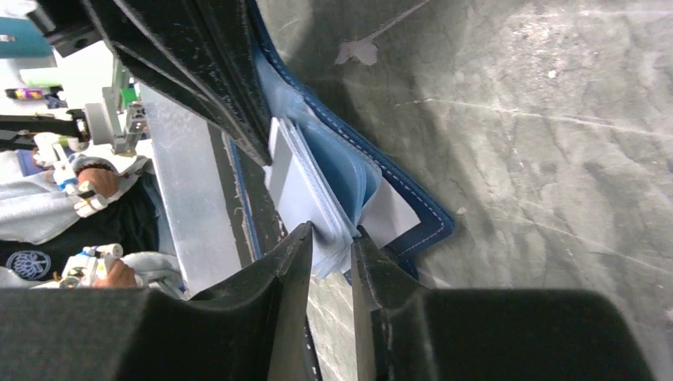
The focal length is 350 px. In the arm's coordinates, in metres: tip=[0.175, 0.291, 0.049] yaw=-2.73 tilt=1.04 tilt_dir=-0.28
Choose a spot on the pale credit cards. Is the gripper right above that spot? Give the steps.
Pale credit cards: at (305, 186)
Going straight down, the gripper lands at: (392, 213)
Error right in the picture ≈ -0.002 m
Error up in the picture ≈ 0.021 m
Picture right, in the arm's axes = (cos(yaw), sin(yaw)) = (cos(-2.73), sin(-2.73)) = (-0.916, -0.400)
Picture up, in the arm's axes = (-sin(yaw), cos(yaw)) = (0.400, -0.916)
Move = error right × picture right + error up × picture up = -0.002 × (-0.916, -0.400) + 0.021 × (0.400, -0.916) = (0.010, -0.018) m
Target = tip + move = (0.175, 0.291) + (0.010, -0.018) = (0.185, 0.273) m
Length of the move = √(0.010² + (-0.018)²) = 0.021 m
Lined up (within 0.02 m)? 0.021 ≥ 0.02, so no
